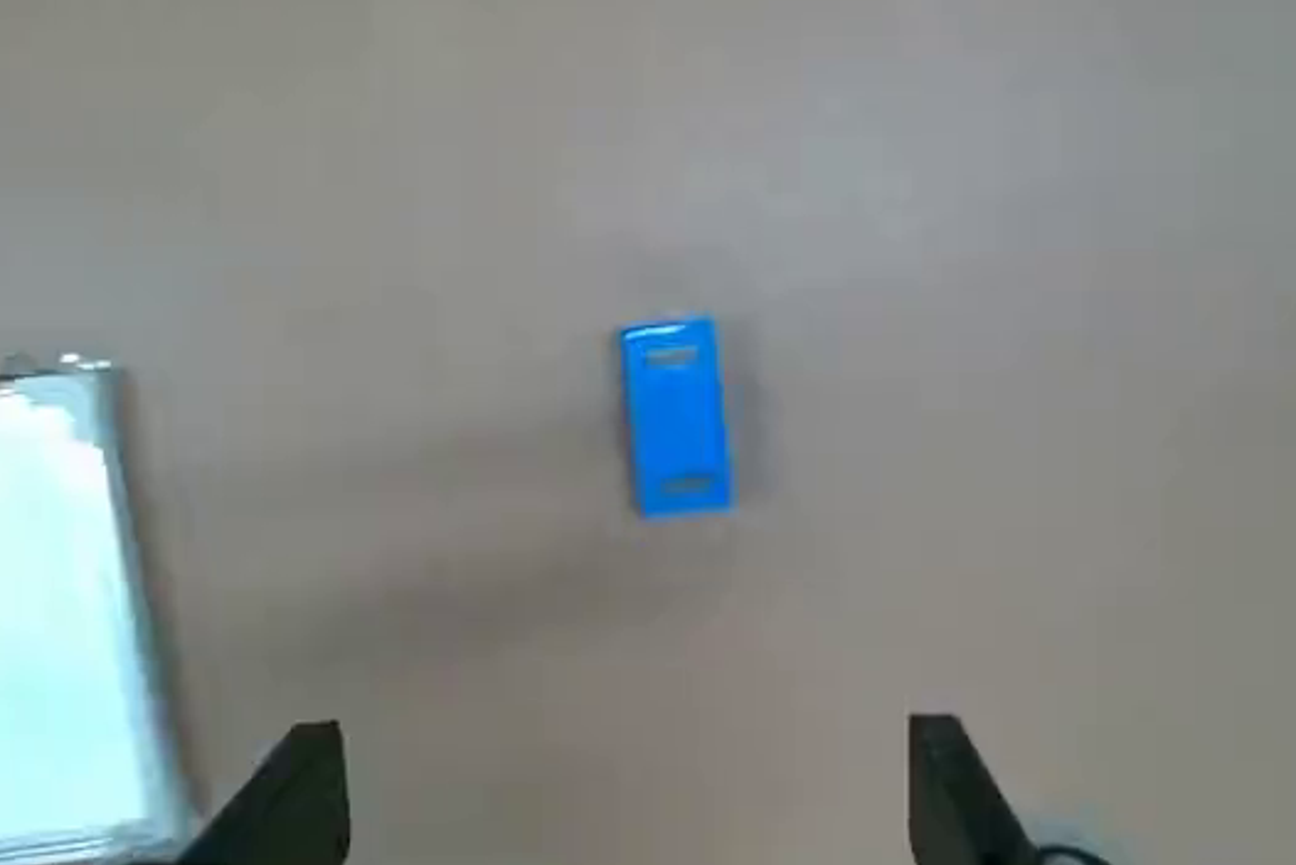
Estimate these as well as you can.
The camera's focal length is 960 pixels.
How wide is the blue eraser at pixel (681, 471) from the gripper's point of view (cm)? 5.4 cm.
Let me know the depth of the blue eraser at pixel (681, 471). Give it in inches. 21.1 in.
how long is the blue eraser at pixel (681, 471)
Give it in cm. 10.8 cm.
